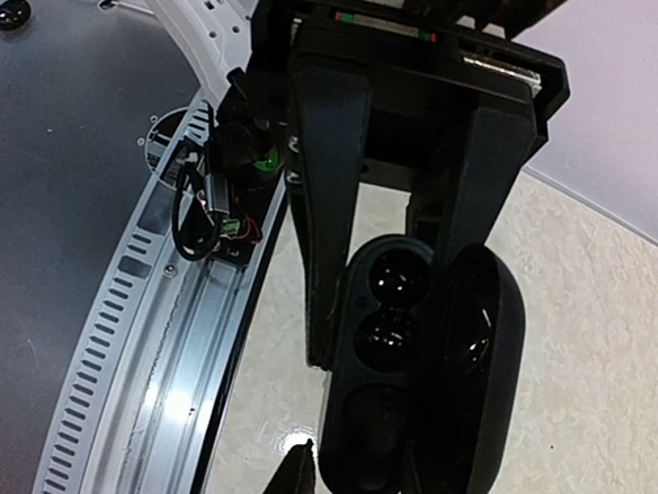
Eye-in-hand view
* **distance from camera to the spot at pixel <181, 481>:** 324 millimeters
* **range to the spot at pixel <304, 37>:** 110 millimeters
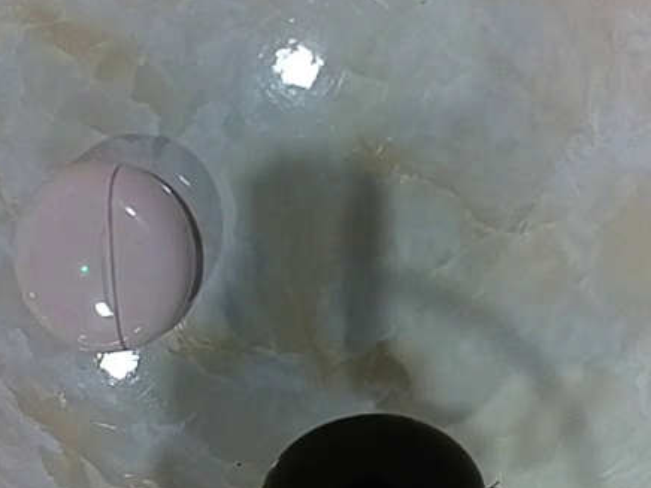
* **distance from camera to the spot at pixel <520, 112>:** 131 millimeters
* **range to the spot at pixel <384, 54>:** 127 millimeters
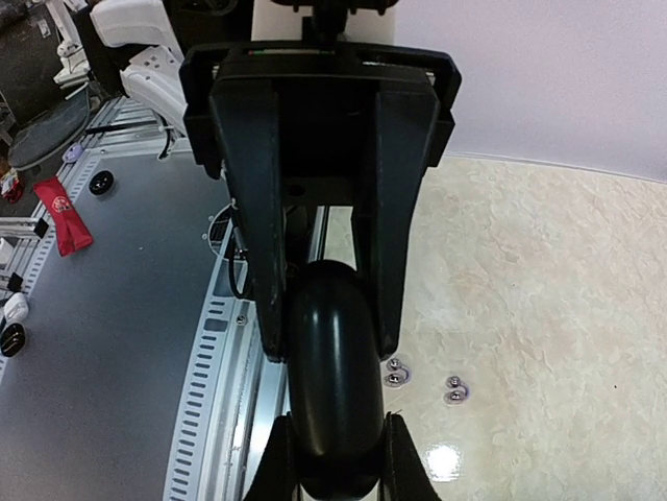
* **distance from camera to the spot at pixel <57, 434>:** 312 millimeters
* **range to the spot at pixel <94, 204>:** 513 millimeters
